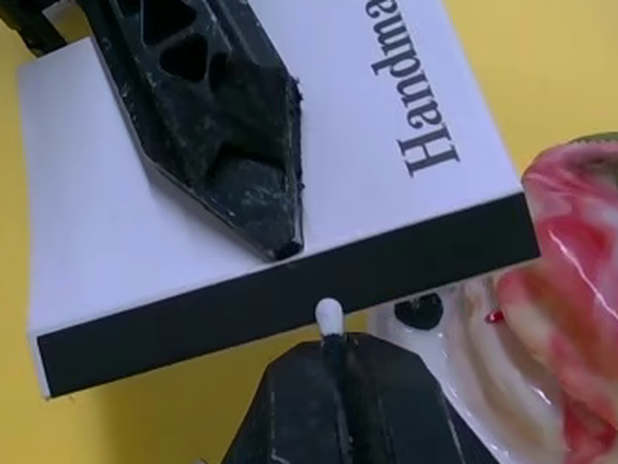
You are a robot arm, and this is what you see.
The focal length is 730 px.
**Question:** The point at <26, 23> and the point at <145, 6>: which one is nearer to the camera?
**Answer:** point at <145, 6>

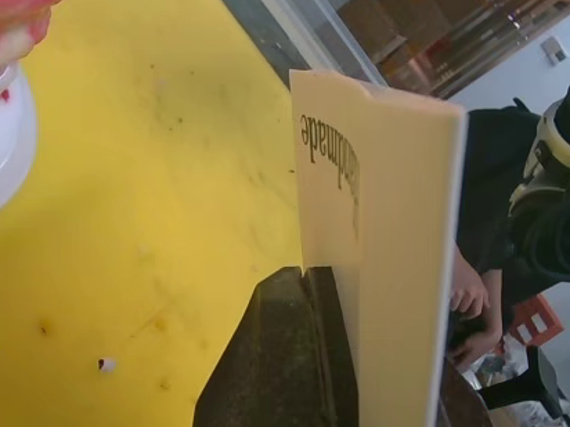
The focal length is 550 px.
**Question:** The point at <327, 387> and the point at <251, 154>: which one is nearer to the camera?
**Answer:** point at <327, 387>

